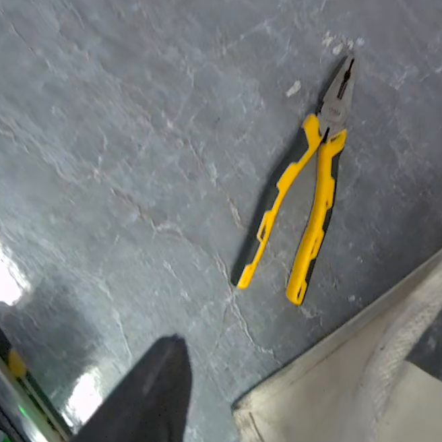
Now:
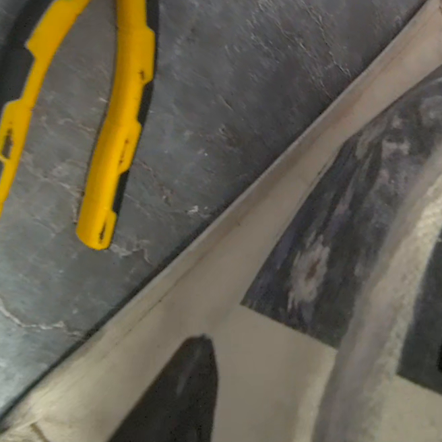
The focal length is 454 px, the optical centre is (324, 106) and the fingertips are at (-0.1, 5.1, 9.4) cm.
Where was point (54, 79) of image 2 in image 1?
[286, 203]
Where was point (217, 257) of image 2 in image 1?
[365, 336]
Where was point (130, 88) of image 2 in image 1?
[320, 211]
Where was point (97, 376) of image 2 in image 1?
[286, 396]
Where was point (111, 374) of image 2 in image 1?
[294, 398]
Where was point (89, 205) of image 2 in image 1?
[294, 277]
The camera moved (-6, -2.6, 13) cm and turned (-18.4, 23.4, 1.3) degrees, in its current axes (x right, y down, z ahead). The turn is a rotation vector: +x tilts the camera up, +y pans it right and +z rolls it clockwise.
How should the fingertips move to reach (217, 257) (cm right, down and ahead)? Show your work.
Match in image 1: (365, 336)
Lens distortion: small, but non-square pixels can throw off triangulation
Depth by eye ~ 23.7 cm
Right of the camera ~ -5.6 cm
Down from the camera ~ 7.4 cm
Offset = (right, down, depth) - fingertips = (-5.6, 7.4, 23.7) - (-0.1, 5.1, 9.4) = (-5.5, 2.3, 14.3) cm
Between the fingers? no
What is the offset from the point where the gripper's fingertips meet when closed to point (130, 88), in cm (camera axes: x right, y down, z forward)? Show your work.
Match in image 1: (320, 211)
Lens distortion: small, but non-square pixels can throw off triangulation
Depth by eye ~ 18.2 cm
Right of the camera = (x - centre x) * depth / focal length = (130 - 324) * 18.2 / 454 = -7.8 cm
Down from the camera = (y - centre y) * depth / focal length = (88 - 106) * 18.2 / 454 = -0.7 cm
Offset = (right, down, depth) - fingertips = (-7.8, -0.7, 18.2) - (-0.1, 5.1, 9.4) = (-7.7, -5.8, 8.8) cm
Between the fingers? no
